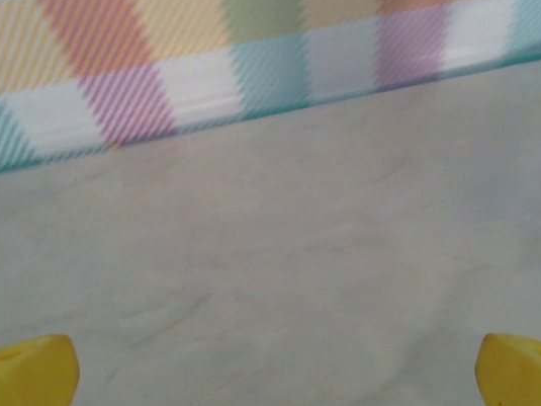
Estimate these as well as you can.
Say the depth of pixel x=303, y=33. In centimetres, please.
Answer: 45.9
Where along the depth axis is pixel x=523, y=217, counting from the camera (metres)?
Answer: 0.315
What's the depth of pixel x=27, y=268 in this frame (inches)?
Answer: 13.7
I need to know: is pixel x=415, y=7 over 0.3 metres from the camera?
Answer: Yes.
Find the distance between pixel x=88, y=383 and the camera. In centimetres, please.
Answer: 26.2
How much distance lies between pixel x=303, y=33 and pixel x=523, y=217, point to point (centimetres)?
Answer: 30.1
